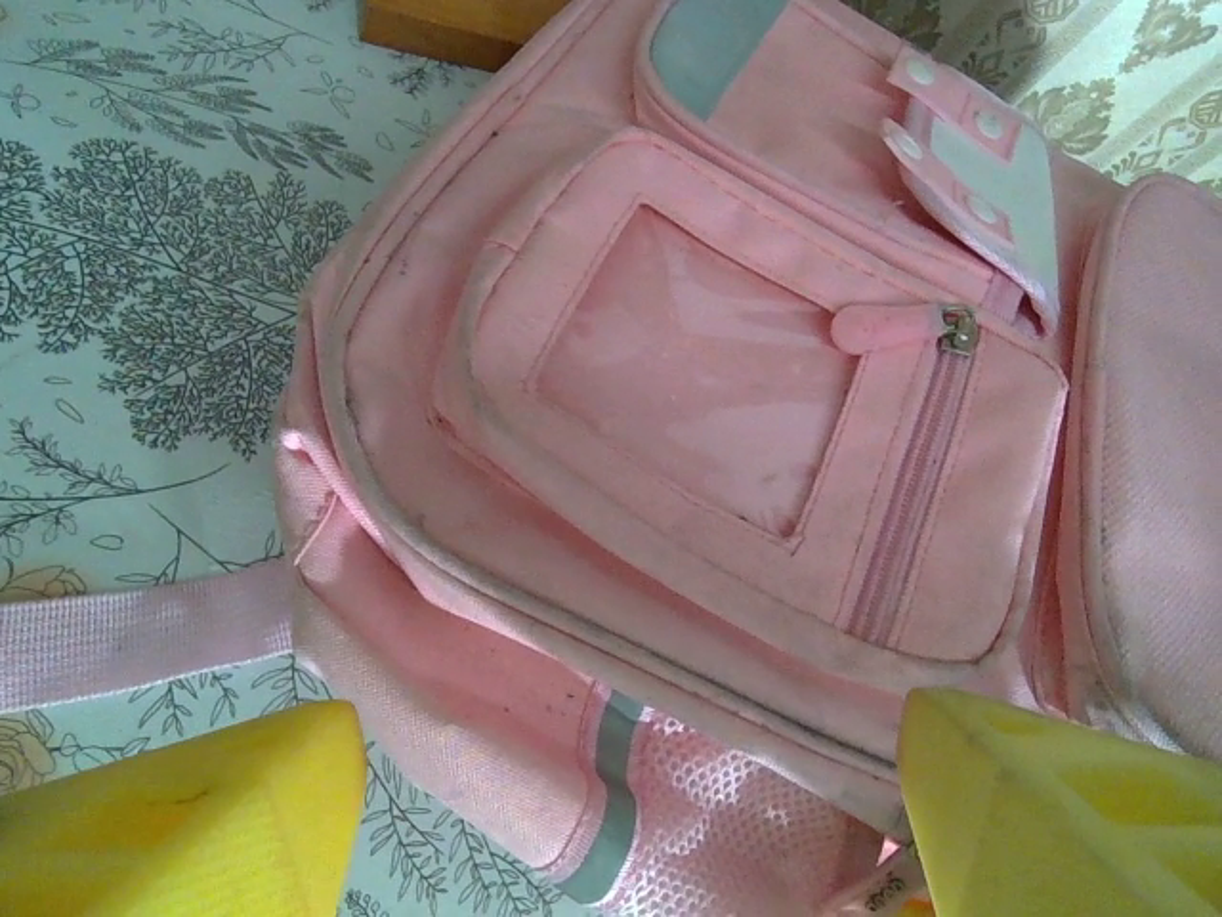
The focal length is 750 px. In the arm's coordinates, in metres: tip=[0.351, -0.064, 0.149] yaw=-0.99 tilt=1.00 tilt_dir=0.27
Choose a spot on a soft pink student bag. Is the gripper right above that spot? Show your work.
Soft pink student bag: pixel (676, 415)
Going straight down, the gripper lands at: (464, 779)
Offset right in the picture ≈ 0.038 m
Offset up in the picture ≈ 0.084 m
Picture right, in the arm's axes = (cos(yaw), sin(yaw)) = (cos(-0.99), sin(-0.99)) = (0.549, -0.836)
Picture up, in the arm's axes = (-sin(yaw), cos(yaw)) = (0.836, 0.549)
Move = offset right * picture right + offset up * picture up = 0.038 * (0.549, -0.836) + 0.084 * (0.836, 0.549) = (0.091, 0.014) m
Goal = tip + move = (0.351, -0.064) + (0.091, 0.014) = (0.442, -0.050) m
Length of the move = sqrt(0.091^2 + 0.014^2) = 0.092 m
Lined up (within 0.02 m)? 0.092 >= 0.02, so no
